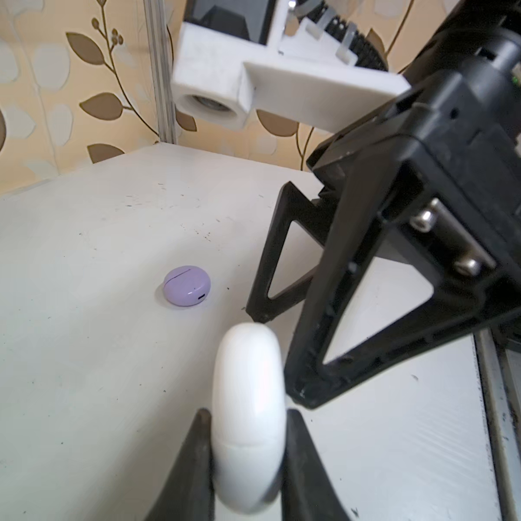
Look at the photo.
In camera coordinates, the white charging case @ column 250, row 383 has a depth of 7.7cm.
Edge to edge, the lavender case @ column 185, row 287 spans 4.9cm.
